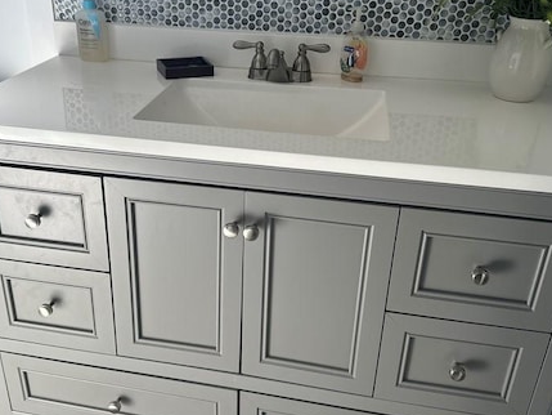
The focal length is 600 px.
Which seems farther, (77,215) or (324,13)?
(324,13)

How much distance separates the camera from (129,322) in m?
1.28

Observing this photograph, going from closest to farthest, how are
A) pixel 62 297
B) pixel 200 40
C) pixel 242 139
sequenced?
1. pixel 242 139
2. pixel 62 297
3. pixel 200 40

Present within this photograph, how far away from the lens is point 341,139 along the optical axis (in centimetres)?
109

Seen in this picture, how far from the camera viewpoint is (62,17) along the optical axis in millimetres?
1546

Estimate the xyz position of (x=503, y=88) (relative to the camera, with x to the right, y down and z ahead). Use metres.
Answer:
(0.49, -0.26, 1.32)

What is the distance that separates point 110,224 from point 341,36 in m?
0.73

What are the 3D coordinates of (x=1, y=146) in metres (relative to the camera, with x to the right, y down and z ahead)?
(-0.53, -0.12, 1.13)

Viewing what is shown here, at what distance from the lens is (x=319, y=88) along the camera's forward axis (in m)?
1.41

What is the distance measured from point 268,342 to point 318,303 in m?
0.15

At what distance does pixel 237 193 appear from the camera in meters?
1.10

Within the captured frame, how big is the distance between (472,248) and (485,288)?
0.29ft

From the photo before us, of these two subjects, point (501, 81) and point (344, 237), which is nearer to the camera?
point (344, 237)

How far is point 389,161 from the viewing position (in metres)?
1.00

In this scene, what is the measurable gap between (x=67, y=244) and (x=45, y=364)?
352mm

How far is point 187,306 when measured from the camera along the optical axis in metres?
1.24

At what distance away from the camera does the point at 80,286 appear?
126cm

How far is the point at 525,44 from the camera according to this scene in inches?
49.8

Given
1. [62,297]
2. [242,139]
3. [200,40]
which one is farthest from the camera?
[200,40]

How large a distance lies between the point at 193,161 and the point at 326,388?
0.57 m

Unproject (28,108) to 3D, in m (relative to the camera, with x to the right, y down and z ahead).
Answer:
(-0.50, -0.20, 1.17)

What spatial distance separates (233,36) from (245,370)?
809mm
